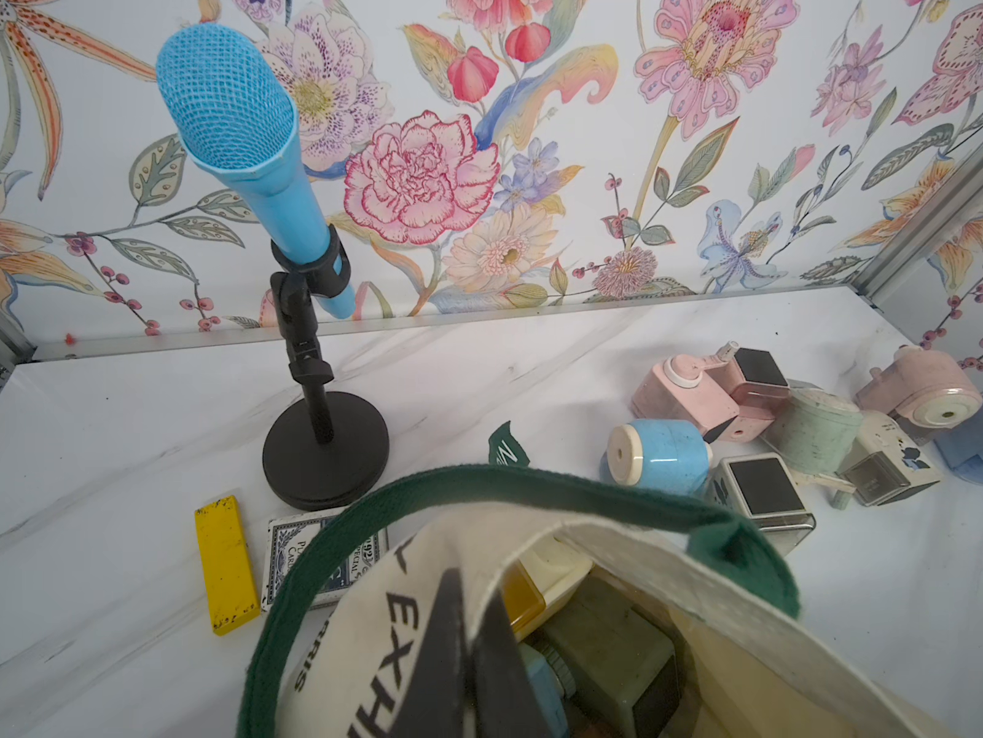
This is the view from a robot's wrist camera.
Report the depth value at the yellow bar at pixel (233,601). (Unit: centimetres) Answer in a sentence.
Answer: Seen from the camera, the yellow bar at pixel (233,601) lies at a depth of 29.7 cm.
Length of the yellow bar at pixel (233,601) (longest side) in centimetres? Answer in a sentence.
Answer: The physical length of the yellow bar at pixel (233,601) comes to roughly 9.1 cm.
